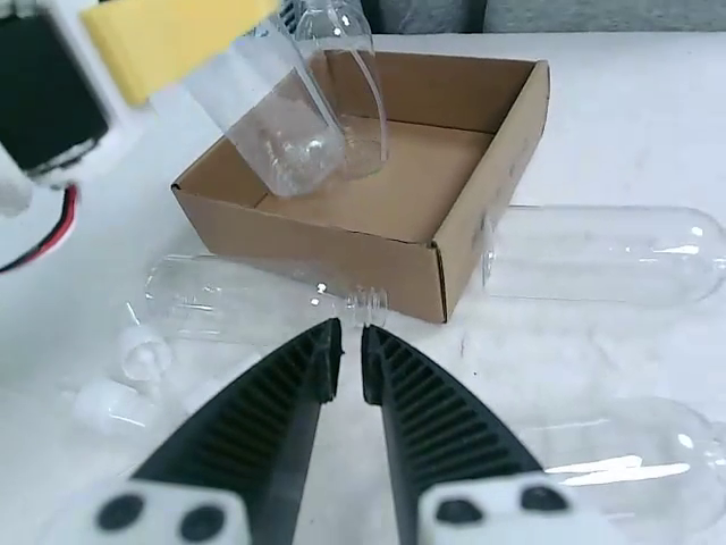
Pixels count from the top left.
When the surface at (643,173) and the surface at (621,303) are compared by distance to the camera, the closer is the surface at (621,303).
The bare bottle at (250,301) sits 27 centimetres from the camera.
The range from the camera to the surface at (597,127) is 33 centimetres.
